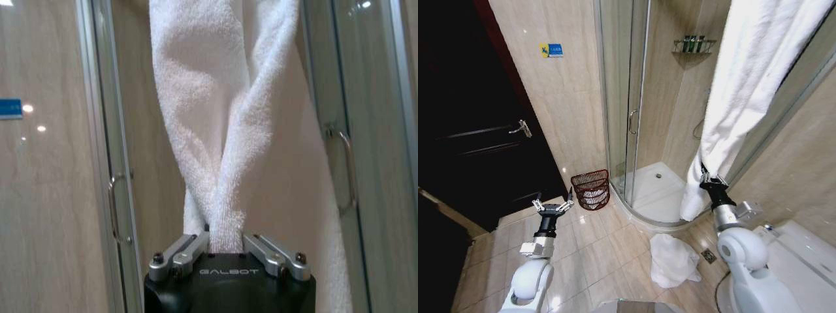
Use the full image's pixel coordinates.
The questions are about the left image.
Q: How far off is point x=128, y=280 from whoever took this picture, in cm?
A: 63.7 centimetres
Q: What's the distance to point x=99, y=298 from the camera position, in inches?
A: 37.2 inches
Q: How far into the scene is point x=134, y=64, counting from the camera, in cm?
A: 110.7 centimetres
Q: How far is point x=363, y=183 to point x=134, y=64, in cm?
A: 113.1 centimetres
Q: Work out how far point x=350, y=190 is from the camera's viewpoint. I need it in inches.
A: 19.2 inches
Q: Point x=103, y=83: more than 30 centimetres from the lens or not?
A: yes
